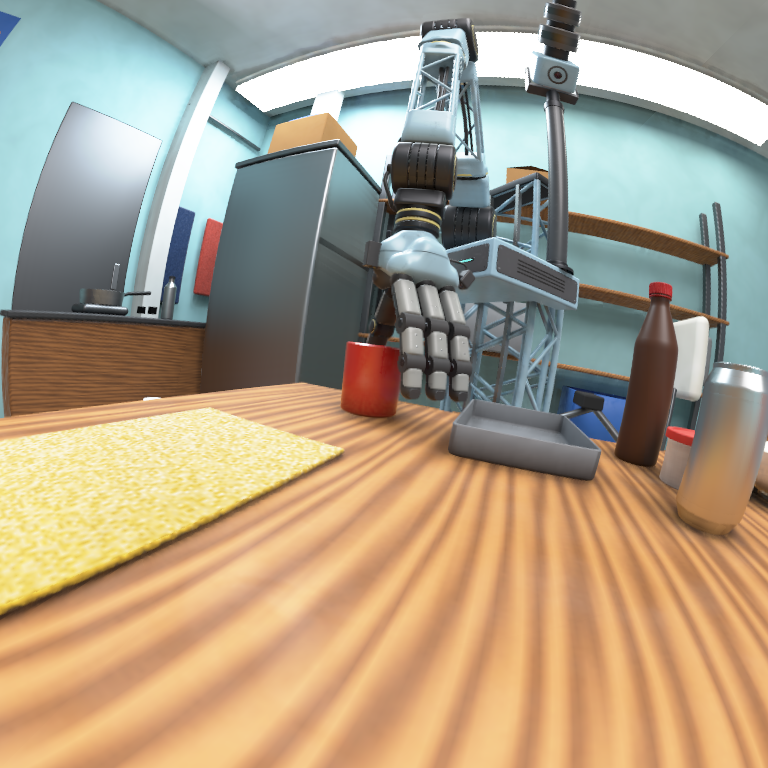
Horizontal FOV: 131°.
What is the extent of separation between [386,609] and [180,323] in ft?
5.96

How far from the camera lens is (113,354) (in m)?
1.19

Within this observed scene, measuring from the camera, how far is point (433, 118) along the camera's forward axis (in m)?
0.36

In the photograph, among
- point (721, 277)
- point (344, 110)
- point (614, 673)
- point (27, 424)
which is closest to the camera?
point (614, 673)

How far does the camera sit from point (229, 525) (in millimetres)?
134

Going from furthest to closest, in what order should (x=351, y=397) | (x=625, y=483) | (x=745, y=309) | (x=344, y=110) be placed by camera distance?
(x=344, y=110)
(x=745, y=309)
(x=351, y=397)
(x=625, y=483)

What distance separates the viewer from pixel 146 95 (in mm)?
1318

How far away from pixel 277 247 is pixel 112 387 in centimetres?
104.3

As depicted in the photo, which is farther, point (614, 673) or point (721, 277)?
point (721, 277)

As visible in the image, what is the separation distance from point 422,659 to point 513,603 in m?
0.05

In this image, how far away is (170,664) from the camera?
55mm

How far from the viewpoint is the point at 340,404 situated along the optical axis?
0.42 m

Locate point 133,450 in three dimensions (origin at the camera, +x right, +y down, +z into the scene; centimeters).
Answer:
(-16.1, 4.3, 17.1)

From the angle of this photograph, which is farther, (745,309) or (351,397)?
(745,309)

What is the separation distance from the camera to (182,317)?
232.8cm

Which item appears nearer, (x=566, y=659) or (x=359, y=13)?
(x=566, y=659)

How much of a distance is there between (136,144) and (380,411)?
103.57 inches

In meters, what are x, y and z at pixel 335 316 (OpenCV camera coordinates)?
(-0.250, -0.348, 1.697)

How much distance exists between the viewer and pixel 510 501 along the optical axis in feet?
0.67

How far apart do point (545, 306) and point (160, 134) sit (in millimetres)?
2752

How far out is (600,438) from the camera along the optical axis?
1.42m

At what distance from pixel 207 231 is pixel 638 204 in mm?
3207

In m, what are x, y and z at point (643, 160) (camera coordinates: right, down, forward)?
(1.833, -1.579, 1.487)
